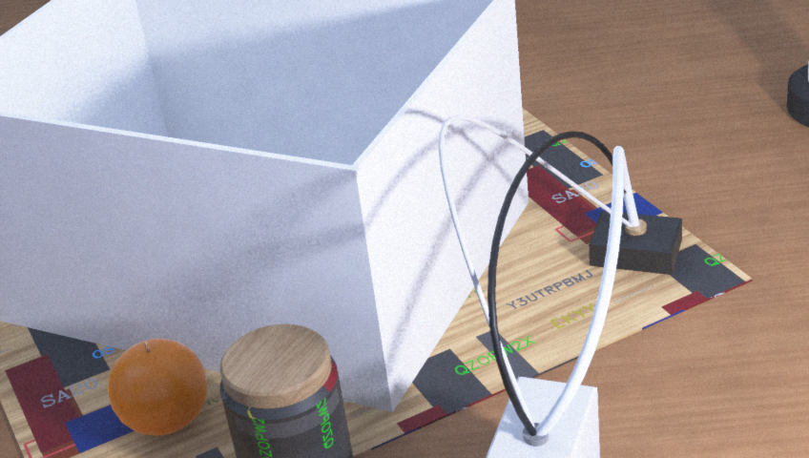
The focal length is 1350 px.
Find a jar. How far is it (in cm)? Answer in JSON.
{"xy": [283, 395], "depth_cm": 90.2}
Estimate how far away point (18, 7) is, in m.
1.765
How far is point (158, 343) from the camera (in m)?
1.030
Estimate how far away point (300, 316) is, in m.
1.021
